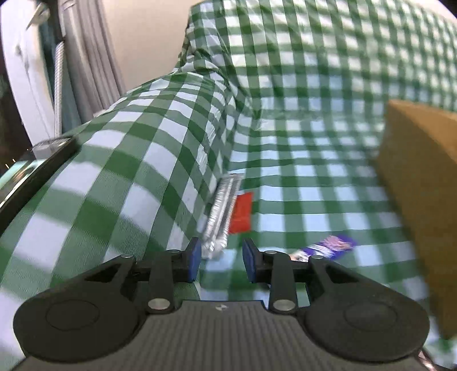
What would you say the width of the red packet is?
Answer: 0.026 m
